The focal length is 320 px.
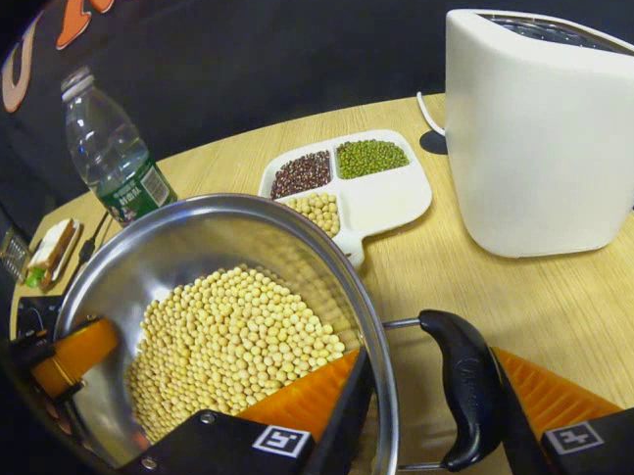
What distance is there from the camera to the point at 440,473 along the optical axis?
0.107 m

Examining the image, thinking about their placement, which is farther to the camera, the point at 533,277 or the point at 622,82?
the point at 533,277

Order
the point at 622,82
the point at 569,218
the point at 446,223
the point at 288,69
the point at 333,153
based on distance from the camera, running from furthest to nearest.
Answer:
1. the point at 288,69
2. the point at 333,153
3. the point at 446,223
4. the point at 569,218
5. the point at 622,82

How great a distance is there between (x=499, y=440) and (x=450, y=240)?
15.0 cm

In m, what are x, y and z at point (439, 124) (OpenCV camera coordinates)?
(0.126, -0.142, 0.314)

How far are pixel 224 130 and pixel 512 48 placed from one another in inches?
18.57

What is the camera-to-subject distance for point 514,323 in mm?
143

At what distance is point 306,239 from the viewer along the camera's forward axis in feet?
0.490

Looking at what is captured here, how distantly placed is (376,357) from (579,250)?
14.9 centimetres

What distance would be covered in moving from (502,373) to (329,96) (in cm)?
44.9

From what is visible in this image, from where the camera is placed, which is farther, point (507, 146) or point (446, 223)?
point (446, 223)

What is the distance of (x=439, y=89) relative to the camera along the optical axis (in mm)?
395

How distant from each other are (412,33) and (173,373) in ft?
1.616

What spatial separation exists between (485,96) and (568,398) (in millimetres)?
138

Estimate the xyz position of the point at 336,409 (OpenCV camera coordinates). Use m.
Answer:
(0.002, 0.059, 0.087)

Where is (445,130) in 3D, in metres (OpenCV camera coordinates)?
(0.116, -0.118, 0.275)

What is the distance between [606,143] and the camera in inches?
3.70

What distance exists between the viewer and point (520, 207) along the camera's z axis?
0.451 feet

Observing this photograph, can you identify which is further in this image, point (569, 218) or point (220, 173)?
point (220, 173)

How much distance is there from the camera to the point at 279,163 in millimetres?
319

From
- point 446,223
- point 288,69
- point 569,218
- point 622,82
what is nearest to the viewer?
point 622,82

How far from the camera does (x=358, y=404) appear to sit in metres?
0.097

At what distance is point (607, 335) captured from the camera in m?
0.113
